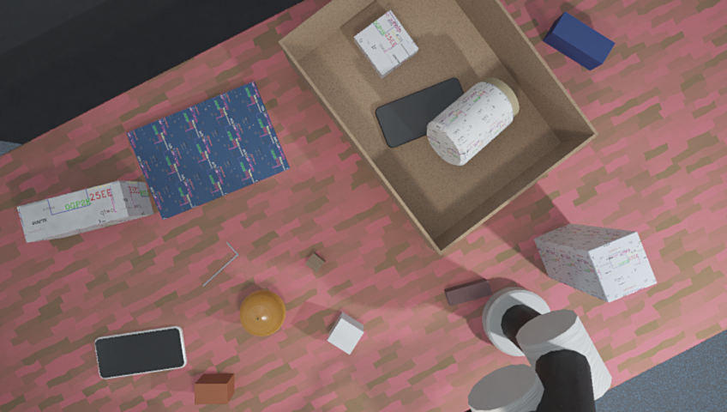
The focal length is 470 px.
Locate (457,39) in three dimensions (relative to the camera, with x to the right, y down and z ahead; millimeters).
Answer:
(163, -289, 819)

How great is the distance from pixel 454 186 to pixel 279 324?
37.8 centimetres

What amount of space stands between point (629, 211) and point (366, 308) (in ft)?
1.62

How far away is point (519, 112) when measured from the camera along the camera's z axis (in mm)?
822

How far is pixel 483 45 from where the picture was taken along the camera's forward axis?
32.26 inches

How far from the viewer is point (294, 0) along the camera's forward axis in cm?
131.1

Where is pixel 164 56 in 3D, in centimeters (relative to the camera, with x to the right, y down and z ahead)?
(-53.0, -39.8, 125.1)

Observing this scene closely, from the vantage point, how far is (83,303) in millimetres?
823

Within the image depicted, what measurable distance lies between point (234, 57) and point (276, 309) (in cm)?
43.8

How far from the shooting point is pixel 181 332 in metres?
0.82

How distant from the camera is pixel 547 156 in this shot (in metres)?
0.80

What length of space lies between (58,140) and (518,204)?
0.81 metres

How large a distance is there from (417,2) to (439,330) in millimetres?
575

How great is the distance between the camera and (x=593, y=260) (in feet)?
2.07

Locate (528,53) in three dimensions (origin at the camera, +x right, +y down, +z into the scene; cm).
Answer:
(25.3, -23.3, 72.1)

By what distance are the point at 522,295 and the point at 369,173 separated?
332 mm

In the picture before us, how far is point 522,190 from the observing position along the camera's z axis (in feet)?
2.32

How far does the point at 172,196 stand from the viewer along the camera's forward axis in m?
0.81
